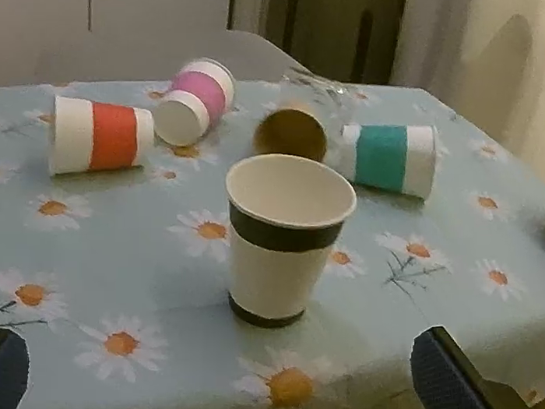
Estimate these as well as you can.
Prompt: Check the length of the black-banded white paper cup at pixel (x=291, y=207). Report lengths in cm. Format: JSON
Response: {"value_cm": 10.3}

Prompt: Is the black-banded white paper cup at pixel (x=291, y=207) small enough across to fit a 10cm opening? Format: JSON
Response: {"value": true}

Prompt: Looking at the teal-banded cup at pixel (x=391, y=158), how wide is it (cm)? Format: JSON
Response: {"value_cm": 6.0}

